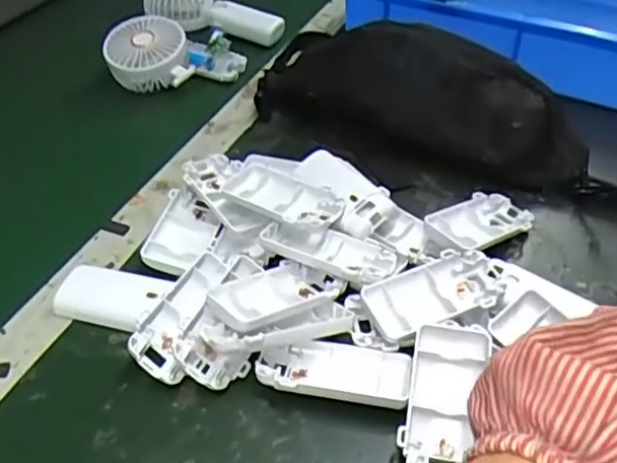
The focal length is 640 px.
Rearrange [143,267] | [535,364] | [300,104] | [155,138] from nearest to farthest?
[535,364] < [143,267] < [300,104] < [155,138]

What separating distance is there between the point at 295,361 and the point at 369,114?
264mm

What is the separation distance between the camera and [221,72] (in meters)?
0.76

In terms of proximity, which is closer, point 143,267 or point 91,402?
point 91,402

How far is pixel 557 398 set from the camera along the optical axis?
24.3 centimetres

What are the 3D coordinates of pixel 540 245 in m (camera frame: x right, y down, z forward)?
(0.183, 0.011, 0.506)

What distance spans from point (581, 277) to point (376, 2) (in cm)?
40.7

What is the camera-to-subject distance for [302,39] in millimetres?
768

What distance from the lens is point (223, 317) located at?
1.318 feet

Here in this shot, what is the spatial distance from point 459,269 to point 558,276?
85 mm

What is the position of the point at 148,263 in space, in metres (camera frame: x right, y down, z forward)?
(-0.118, 0.024, 0.474)

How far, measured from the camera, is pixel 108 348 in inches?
16.94

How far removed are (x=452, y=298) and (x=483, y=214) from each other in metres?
0.12

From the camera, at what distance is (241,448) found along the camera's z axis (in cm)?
37.4

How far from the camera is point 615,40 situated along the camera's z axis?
24.35 inches

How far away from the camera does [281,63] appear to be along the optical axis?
2.274 ft

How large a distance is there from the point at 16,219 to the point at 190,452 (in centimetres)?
33.1

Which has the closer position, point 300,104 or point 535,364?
point 535,364

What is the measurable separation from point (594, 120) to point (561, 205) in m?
0.15

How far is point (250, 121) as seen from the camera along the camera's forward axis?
642 millimetres

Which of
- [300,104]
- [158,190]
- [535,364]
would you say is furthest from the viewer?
[300,104]

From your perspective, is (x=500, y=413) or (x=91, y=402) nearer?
(x=500, y=413)

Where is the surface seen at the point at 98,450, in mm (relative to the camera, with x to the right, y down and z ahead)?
(-122, 127, 374)
